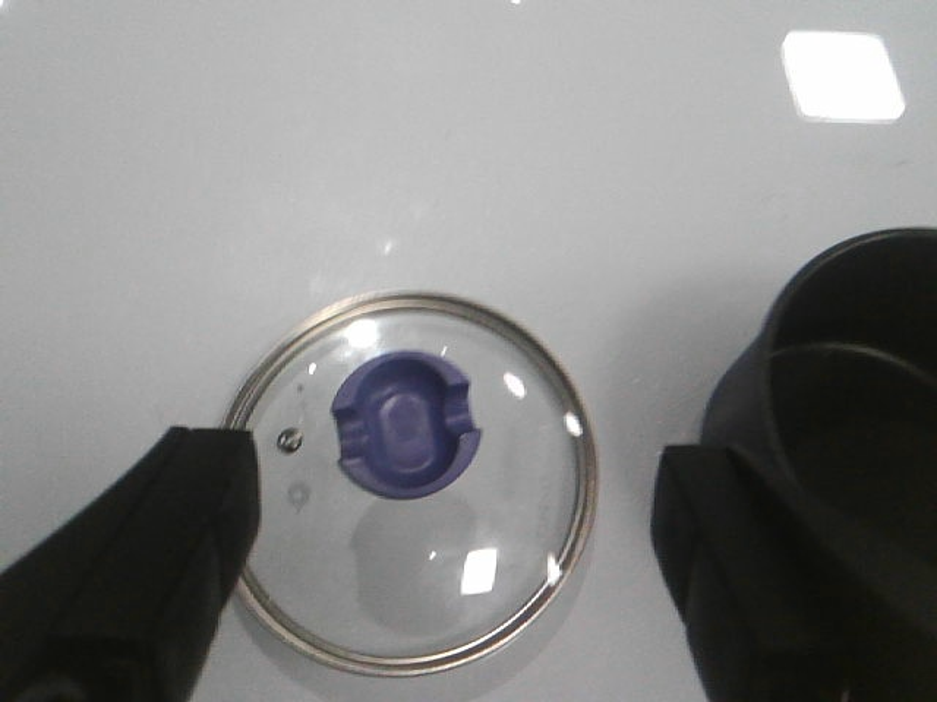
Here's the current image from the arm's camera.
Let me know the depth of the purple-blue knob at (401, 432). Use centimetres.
Roughly 27.7 centimetres
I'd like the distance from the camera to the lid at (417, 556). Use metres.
Roughly 0.310 metres
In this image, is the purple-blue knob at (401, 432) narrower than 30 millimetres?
No
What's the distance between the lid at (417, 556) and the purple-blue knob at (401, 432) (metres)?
Roughly 0.067 metres
